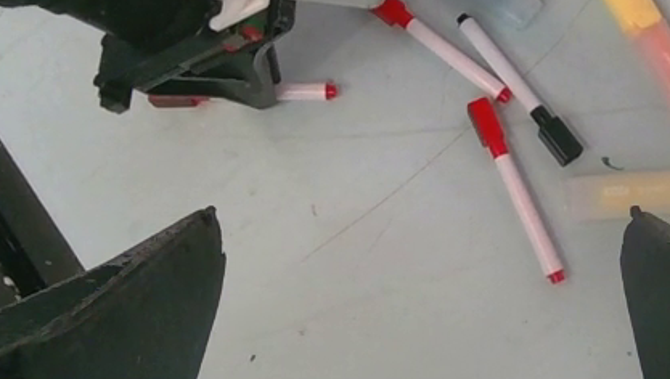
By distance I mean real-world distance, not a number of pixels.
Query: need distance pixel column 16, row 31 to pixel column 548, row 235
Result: 34.0 cm
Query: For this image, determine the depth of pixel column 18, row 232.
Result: 41.3 cm
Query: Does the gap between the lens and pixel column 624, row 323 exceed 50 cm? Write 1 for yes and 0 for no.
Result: 0
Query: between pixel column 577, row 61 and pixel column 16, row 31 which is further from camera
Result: pixel column 16, row 31
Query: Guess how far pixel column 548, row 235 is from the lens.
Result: 35.0 cm
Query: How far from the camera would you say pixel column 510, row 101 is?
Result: 37.3 cm
